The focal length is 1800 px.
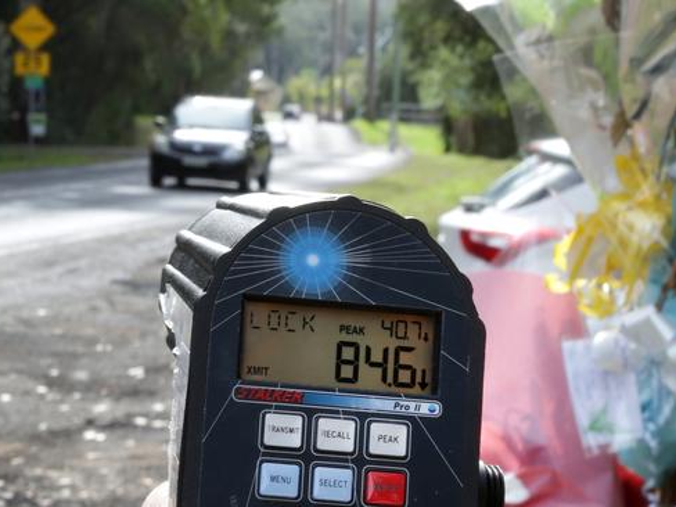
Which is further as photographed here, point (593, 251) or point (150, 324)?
point (150, 324)

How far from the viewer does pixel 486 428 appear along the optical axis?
428 centimetres

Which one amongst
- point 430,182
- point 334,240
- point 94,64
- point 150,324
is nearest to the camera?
point 334,240

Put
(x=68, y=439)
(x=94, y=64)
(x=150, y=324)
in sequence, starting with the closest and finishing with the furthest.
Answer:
(x=68, y=439), (x=150, y=324), (x=94, y=64)

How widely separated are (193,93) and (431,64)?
144 ft

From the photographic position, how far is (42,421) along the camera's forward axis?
7.33 meters

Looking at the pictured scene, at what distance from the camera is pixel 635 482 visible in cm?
433

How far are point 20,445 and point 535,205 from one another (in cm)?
252

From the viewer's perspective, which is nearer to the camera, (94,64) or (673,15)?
(673,15)

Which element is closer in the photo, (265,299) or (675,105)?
(265,299)

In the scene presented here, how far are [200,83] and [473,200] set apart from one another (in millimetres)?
61079

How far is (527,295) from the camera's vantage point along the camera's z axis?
179 inches

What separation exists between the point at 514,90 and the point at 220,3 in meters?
50.9

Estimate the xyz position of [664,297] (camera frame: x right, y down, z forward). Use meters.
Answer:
(0.76, 0.10, 4.17)

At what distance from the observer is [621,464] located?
4.27 m

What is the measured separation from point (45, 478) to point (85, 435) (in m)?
0.83

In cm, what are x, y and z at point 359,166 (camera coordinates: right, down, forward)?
(57, -232, 4831)

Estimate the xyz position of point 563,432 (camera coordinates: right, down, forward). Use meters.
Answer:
(0.53, 0.42, 4.25)

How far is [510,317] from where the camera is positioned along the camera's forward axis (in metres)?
4.47

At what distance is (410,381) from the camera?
5.28 feet

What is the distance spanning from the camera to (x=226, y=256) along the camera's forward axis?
157cm

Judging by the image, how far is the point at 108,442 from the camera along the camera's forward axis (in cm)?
696

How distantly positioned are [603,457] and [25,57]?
39.1 m
